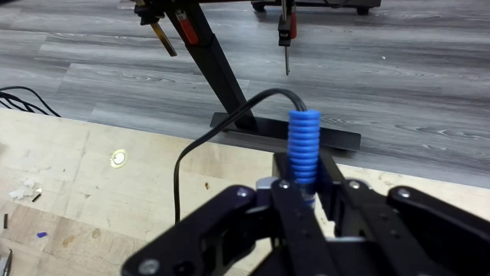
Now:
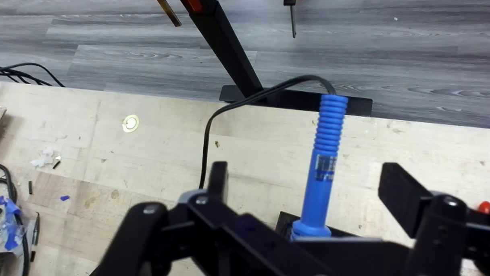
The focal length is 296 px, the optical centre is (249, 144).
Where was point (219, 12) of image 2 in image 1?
[215, 44]
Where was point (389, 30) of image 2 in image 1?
[378, 68]
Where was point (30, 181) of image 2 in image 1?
[6, 213]
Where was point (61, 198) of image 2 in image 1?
[38, 234]
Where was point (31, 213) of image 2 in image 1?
[3, 249]
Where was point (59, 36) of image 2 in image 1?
[52, 53]
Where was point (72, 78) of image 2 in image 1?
[62, 96]
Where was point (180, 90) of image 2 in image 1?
[171, 114]
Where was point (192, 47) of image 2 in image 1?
[186, 72]
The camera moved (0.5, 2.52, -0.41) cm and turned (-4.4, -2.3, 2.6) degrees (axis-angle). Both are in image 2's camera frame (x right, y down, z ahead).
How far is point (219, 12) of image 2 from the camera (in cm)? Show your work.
Match in image 1: (215, 44)
Lens distortion: small
Without the rotation = (215, 44) rotated by (4.4, 2.3, -2.6) degrees = (221, 20)
Disparity in y = 20 - 12 = 8 px, too small to triangulate
Estimated depth ≈ 80.8 cm
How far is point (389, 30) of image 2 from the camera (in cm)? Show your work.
Match in image 1: (378, 68)
Lens distortion: small
Without the rotation = (378, 68) rotated by (4.4, 2.3, -2.6) degrees = (391, 35)
Disparity in y = 35 - 30 = 5 px, too small to triangulate
Estimated depth ≈ 134.5 cm
